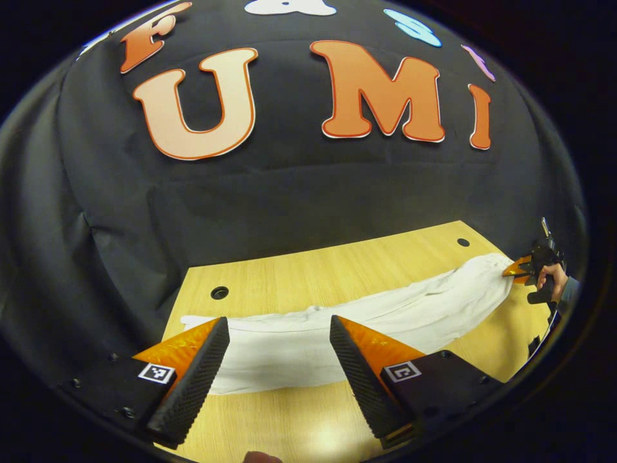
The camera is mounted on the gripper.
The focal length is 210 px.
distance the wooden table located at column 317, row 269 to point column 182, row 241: 41.7 centimeters.
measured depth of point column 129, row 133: 29.6 centimeters.
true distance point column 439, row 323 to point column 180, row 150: 74.2 centimeters.
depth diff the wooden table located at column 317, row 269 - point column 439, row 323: 25.0 centimeters.
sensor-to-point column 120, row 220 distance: 37.7 centimeters.
